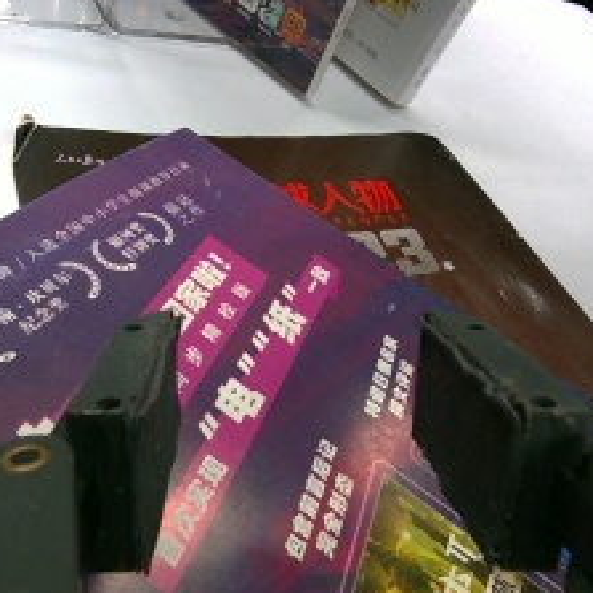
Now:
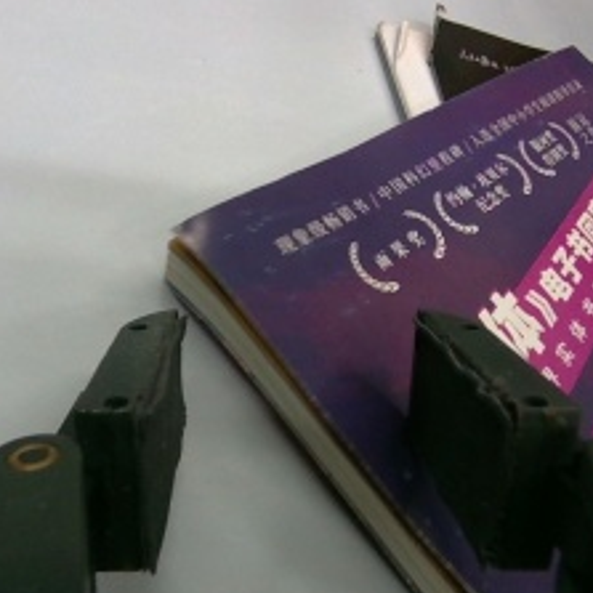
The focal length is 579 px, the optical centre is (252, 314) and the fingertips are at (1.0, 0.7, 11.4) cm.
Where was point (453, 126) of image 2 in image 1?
[3, 245]
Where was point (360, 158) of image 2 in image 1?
out of view
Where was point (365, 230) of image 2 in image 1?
out of view
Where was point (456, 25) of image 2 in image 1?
[52, 129]
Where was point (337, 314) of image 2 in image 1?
out of view
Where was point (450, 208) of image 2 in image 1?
out of view
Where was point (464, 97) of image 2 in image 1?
[25, 209]
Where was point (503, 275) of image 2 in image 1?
[42, 400]
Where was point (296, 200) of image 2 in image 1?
out of view
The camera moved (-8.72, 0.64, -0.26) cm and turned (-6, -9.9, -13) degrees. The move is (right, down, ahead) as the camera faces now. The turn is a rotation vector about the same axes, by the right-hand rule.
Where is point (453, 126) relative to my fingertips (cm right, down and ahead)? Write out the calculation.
In image 1: (3, 245)
Lens distortion: small
Corrected for the turn = (3, 245) rotated by (6, 9.9, 13) degrees = (137, 146)
Shift in x = 137 - 453 = -316 px
Pixels from centre = 137 - 252 = -115 px
Depth = (focal length * move right - pixels from centre * move ahead) / shift = (579 * (-8.72) - (-115) * (-0.26)) / (-316) = (-5048.88 - 29.9) / (-316) = -5078.78 / (-316) = 16.1 cm
Right of the camera = (x - centre x) * depth / focal length = (453 - 252) * 16.1 / 579 = 5.6 cm
Down from the camera = (y - centre y) * depth / focal length = (126 - 314) * 16.1 / 579 = -5.2 cm
Offset = (right, down, depth) - fingertips = (5.6, -5.2, 16.1) - (1.0, 0.7, 11.4) = (4.6, -5.9, 4.7) cm
Between the fingers? no
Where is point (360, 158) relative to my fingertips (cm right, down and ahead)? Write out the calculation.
In image 1: out of view, so can't triangulate
Depth by eye ~ 13.8 cm
Right of the camera = (x - centre x) * depth / focal length = (360 - 252) * 13.8 / 579 = 2.6 cm
Down from the camera = (y - centre y) * depth / focal length = (158 - 314) * 13.8 / 579 = -3.7 cm
Offset = (right, down, depth) - fingertips = (2.6, -3.7, 13.8) - (1.0, 0.7, 11.4) = (1.6, -4.4, 2.4) cm
Between the fingers? no
